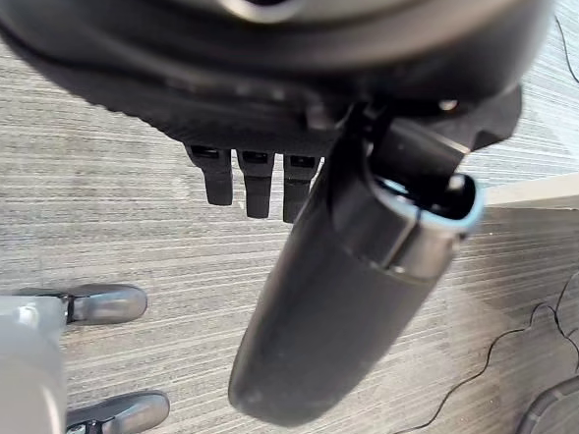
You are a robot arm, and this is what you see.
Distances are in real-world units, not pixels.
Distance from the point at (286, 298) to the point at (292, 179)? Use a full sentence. The distance of the point at (292, 179) from the point at (286, 298) is about 9.0 centimeters.
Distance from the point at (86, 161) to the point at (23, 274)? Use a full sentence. The distance of the point at (23, 274) from the point at (86, 161) is about 21.7 centimeters.
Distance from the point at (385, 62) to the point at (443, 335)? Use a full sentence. The distance of the point at (443, 335) from the point at (385, 62) is about 101.2 centimeters.
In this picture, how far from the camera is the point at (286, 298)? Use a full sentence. In this image, the depth of the point at (286, 298) is roughly 6.3 centimeters.
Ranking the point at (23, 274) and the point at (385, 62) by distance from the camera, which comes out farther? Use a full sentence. Between the point at (23, 274) and the point at (385, 62), the greater distance from the camera belongs to the point at (23, 274).
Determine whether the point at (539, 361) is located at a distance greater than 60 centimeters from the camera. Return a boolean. True
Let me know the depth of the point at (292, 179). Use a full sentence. From the lens, the point at (292, 179) is about 14.6 centimeters away.
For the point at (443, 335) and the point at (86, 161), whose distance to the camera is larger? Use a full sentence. Comparing the point at (443, 335) with the point at (86, 161), the object at greater depth is the point at (443, 335).
